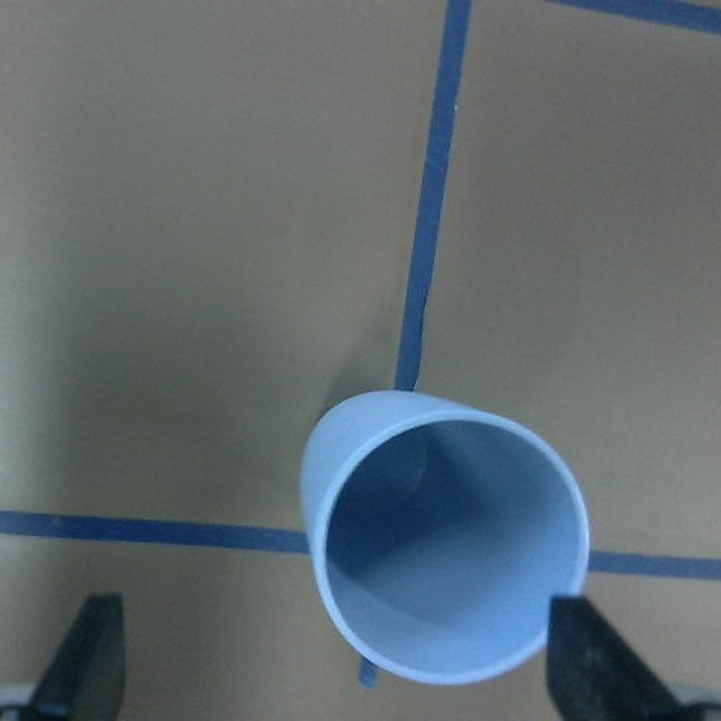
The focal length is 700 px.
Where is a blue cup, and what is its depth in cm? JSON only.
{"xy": [446, 521], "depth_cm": 28.5}
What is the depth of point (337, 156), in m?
0.281
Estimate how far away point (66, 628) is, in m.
0.296
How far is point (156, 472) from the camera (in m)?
0.291
